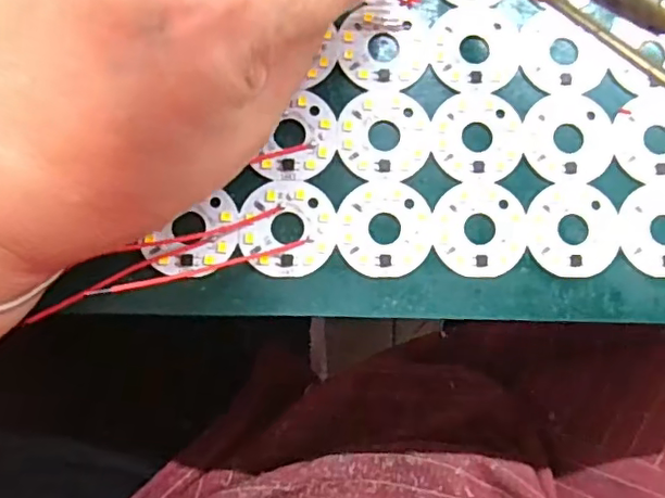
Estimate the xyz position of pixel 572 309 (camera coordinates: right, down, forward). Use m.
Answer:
(0.077, 0.019, 0.192)

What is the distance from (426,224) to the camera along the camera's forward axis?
19.7cm

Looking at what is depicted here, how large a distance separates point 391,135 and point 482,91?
0.113ft

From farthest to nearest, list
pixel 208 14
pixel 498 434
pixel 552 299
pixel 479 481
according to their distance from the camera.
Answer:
pixel 498 434, pixel 479 481, pixel 552 299, pixel 208 14

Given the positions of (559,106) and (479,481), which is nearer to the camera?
(559,106)

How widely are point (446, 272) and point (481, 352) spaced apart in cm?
18.2

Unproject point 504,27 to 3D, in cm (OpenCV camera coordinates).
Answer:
(6.0, -7.6, 20.5)

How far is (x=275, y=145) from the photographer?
0.663ft

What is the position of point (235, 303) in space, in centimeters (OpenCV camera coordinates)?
(-3.0, 1.7, 20.1)

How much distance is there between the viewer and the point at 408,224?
197mm

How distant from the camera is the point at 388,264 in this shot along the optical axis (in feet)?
0.641

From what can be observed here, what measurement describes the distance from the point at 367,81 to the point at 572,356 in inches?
8.02

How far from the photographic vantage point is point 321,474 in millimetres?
281

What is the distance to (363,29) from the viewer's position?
0.206m

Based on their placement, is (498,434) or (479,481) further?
(498,434)

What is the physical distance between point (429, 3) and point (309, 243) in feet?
0.303

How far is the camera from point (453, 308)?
0.635ft

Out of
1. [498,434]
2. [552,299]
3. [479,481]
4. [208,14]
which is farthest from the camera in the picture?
[498,434]

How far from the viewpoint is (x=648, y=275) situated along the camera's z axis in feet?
0.632

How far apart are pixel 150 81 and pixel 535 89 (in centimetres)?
13.0

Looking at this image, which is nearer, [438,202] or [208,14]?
[208,14]

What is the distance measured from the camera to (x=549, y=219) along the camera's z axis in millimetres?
195
